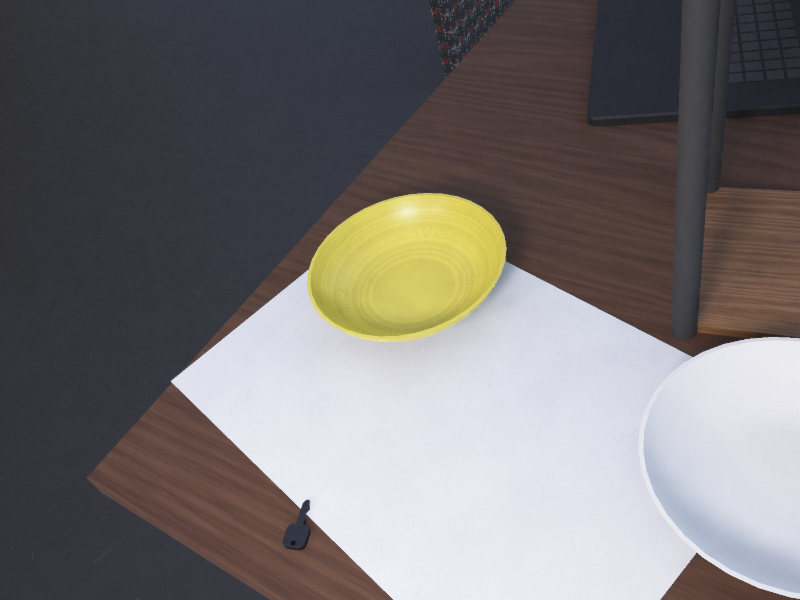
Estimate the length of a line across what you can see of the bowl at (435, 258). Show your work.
True span ≈ 17.8 cm
Edges: (310, 297), (504, 238)
Apparent span = sqrt((504 - 310)^2 + (297 - 238)^2) = 203 px
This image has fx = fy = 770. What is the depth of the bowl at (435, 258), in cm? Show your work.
Distance = focal length * true span / apparent span = 770 * 17.8 / 203 = 67.5 cm
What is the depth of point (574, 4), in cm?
98.9
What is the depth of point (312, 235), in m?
0.797
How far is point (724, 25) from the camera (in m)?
0.576
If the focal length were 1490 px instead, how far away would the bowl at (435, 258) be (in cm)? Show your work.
Distance = focal length * true span / apparent span = 1490 * 17.8 / 203 = 130.7 cm
